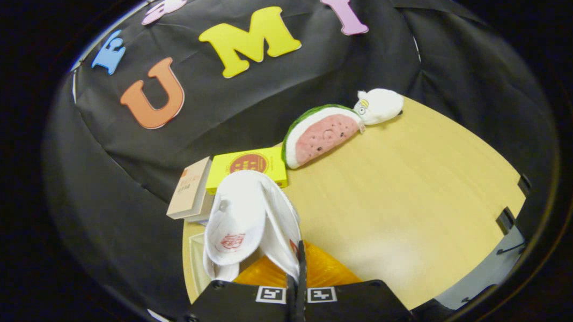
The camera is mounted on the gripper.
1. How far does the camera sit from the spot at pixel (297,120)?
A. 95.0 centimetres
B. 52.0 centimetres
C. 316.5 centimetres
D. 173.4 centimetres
B
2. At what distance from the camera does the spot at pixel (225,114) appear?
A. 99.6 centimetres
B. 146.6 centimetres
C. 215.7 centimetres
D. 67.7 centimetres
D
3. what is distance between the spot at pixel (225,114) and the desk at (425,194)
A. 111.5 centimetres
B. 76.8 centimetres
B
